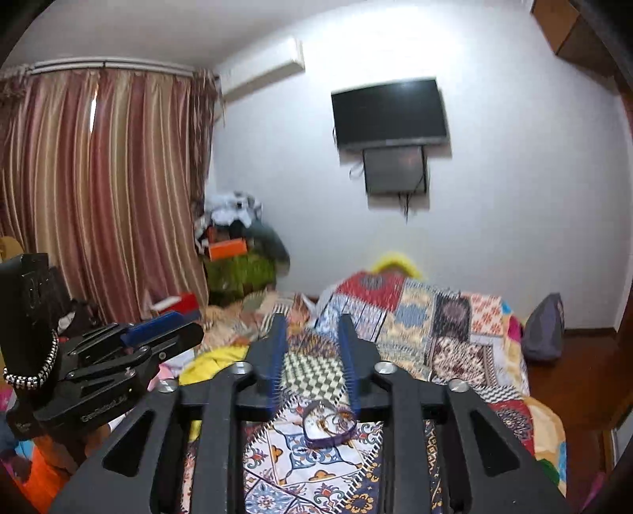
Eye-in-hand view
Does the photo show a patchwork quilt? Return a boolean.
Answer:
true
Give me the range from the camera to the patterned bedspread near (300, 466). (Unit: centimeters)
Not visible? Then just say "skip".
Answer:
about 28.8 cm
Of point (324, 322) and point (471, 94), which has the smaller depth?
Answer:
point (324, 322)
